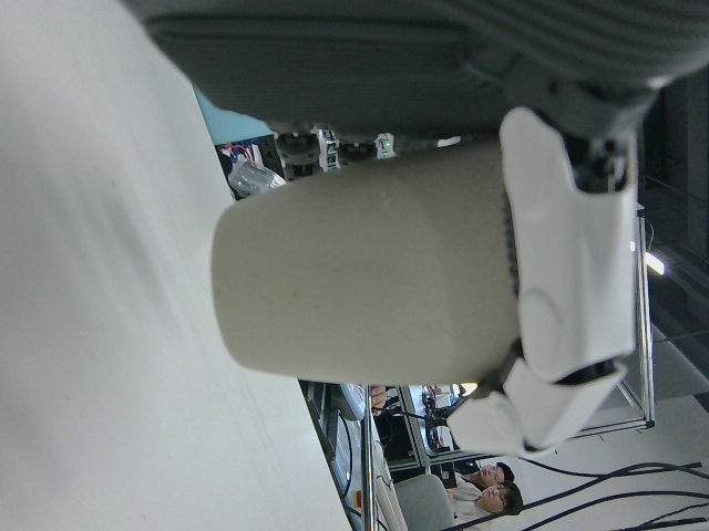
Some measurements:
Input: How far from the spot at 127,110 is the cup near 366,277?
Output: Around 281 mm
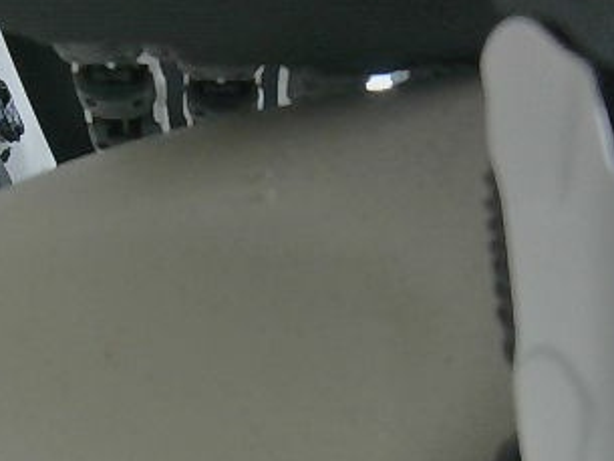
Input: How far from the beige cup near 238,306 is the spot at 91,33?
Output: Around 35 mm
